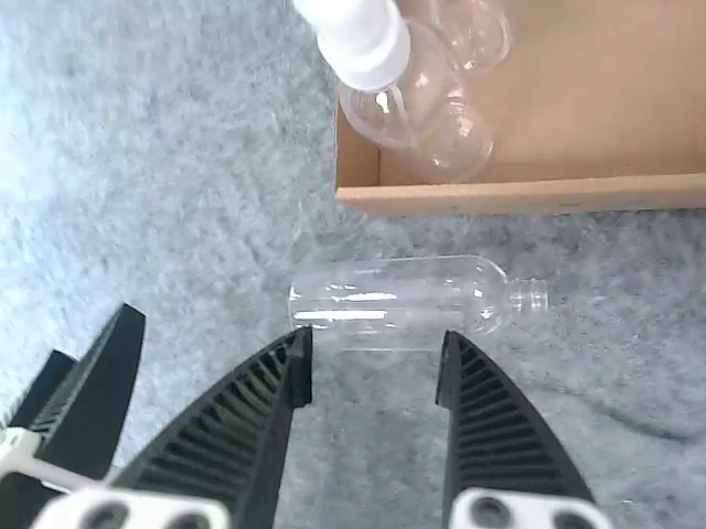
[request] At what distance from the camera does the point at 597,432 appear?
[reply] 21.7 centimetres
[request] The cardboard box @ 520,132 is how far from the camera?
[reply] 23.1 centimetres
[request] What's the range from the camera to the point at 49,193?
[reply] 38.5 centimetres
[request] Looking at this photo, is the point at 694,490 or the point at 190,301 farther from where the picture was taken?
[reply] the point at 190,301
[request] From this vantage point, how far off is the point at 97,71?
[reply] 36.8 centimetres
[request] What is the depth value of the point at 136,165?
[reply] 34.7 centimetres
[request] Give the depth of the point at 231,34 relative to the camera.
[reply] 31.2 centimetres
